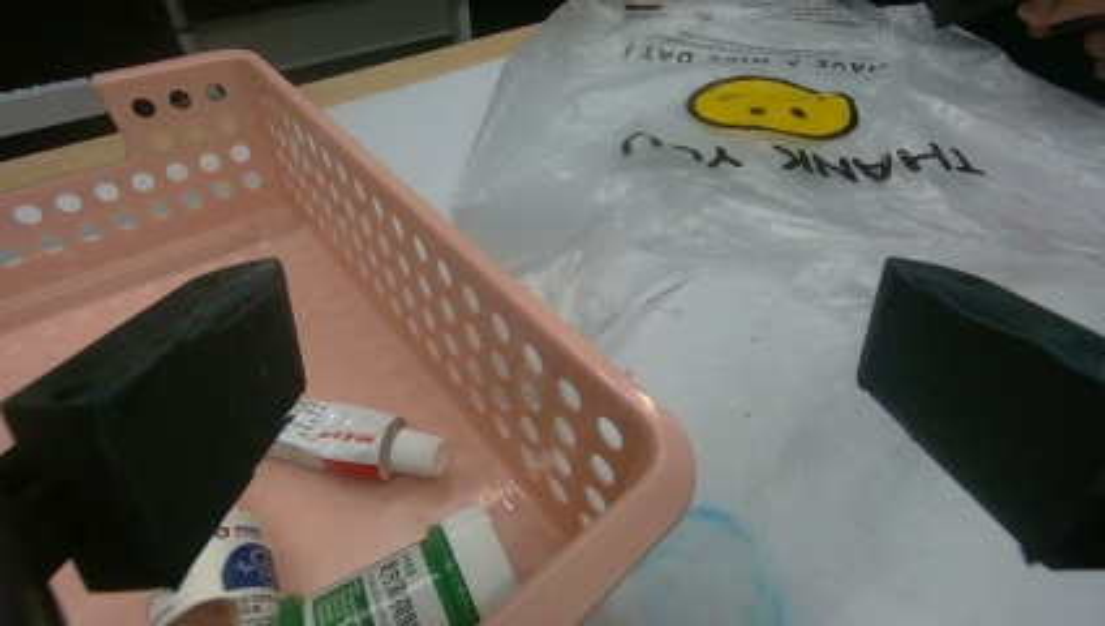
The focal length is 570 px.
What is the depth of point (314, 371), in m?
0.233
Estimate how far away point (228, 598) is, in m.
0.144
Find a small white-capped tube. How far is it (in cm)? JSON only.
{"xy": [340, 436], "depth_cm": 19.1}
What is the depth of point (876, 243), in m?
0.298
